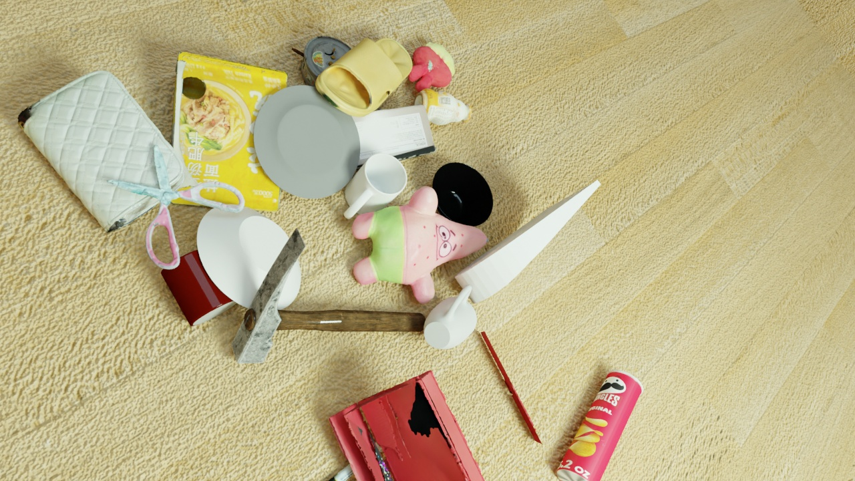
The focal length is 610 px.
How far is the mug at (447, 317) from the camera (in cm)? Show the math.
Edges: (470, 286), (429, 345)
Physical span ≈ 11.4 cm
Span in the image = sqrt((470 - 429)^2 + (345 - 286)^2) = 72 px
Distance = focal length * physical span / span in the image = 610 * 11.4 / 72 = 96.6 cm
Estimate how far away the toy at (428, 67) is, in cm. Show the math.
Edges: (429, 42), (429, 88)
Physical span ≈ 8.9 cm
Span in the image = 88 - 42 = 46 px
Distance = focal length * physical span / span in the image = 610 * 8.9 / 46 = 118.0 cm
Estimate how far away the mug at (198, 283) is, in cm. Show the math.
Edges: (180, 258), (220, 314)
Physical span ≈ 9.5 cm
Span in the image = sqrt((220 - 180)^2 + (314 - 258)^2) = 69 px
Distance = focal length * physical span / span in the image = 610 * 9.5 / 69 = 84.0 cm
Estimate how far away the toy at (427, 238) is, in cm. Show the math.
Edges: (436, 194), (354, 279)
Physical span ≈ 19.4 cm
Span in the image = sqrt((436 - 354)^2 + (279 - 194)^2) = 118 px
Distance = focal length * physical span / span in the image = 610 * 19.4 / 118 = 100.3 cm
